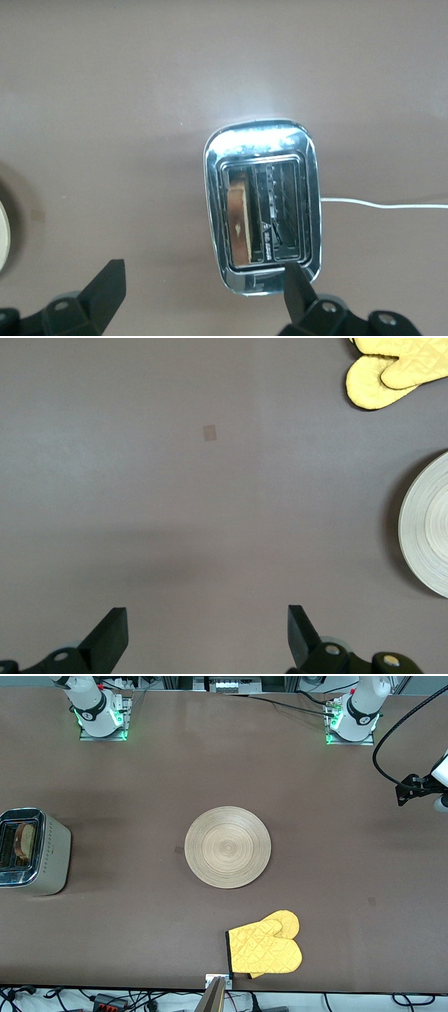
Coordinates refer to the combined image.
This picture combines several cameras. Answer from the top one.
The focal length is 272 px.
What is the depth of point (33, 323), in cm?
10.2
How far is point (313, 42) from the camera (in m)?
0.509
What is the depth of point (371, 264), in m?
0.574
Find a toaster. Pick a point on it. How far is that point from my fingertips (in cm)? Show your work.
Where the fingertips would meet: pixel (207, 267), depth ≈ 16.4 cm
Toaster: pixel (263, 143), depth ≈ 35.6 cm
Forward = object depth - fingertip depth = 35.6 - 16.4 = 19.2 cm
Right of the fingertips ≈ 5.9 cm
Down from the fingertips ≈ -9.3 cm
Straight-line distance = √(forward² + right² + down²) = √(19.2² + 5.9² + (-9.3)²) = 22.1 cm
